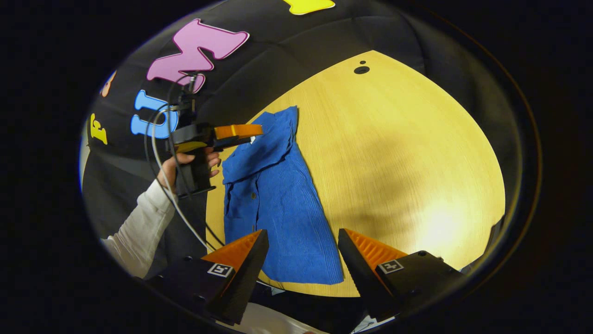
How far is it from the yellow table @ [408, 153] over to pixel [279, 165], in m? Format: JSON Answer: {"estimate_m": 0.319}
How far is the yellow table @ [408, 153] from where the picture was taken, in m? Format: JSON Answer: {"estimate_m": 0.209}
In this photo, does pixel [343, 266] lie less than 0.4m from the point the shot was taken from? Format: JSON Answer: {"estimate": true}
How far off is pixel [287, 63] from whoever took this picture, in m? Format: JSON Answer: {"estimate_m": 0.403}
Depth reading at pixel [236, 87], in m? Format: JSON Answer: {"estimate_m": 0.463}
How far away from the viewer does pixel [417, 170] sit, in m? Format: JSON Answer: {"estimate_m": 0.190}
